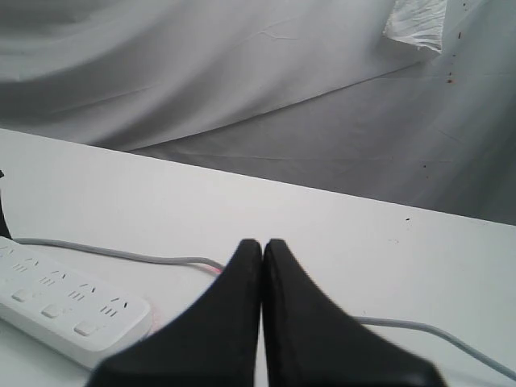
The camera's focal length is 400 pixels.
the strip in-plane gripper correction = left by 178 millimeters, down by 170 millimeters
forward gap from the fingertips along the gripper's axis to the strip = 208 millimeters
